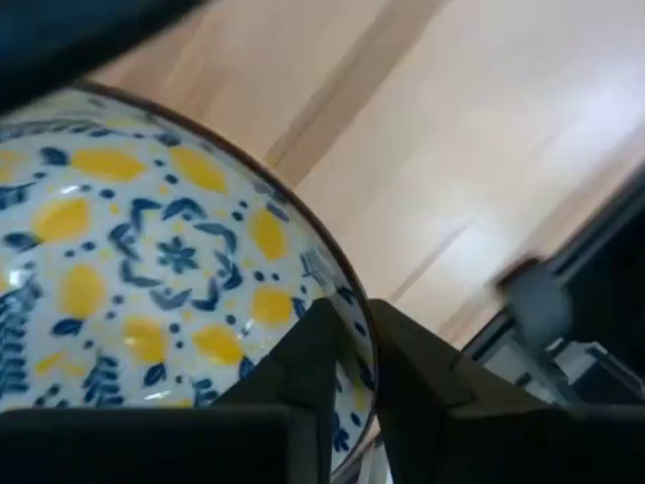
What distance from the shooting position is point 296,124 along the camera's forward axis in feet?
0.473

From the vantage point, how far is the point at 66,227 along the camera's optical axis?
12.7cm

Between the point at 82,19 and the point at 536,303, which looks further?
the point at 536,303

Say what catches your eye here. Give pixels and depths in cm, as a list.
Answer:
- yellow-and-blue patterned bowl (110, 284): 13.6 cm

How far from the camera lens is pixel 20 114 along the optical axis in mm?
111

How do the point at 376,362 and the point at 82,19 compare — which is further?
the point at 82,19

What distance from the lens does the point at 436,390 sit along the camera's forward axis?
0.063 m

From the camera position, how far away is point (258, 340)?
0.133 meters

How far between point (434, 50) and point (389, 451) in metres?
0.125

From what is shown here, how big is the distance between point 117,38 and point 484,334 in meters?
0.197

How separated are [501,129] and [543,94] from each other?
0.067 feet

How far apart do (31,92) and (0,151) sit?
0.058 feet

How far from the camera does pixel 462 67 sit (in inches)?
6.05

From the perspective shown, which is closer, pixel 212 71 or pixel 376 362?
pixel 376 362

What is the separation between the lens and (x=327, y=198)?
16.0 cm

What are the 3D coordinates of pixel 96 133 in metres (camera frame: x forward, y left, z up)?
(0.114, 0.060, 0.029)

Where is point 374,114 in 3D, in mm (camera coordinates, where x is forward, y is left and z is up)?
(151, -18, 44)

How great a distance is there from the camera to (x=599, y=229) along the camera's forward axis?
21.4cm
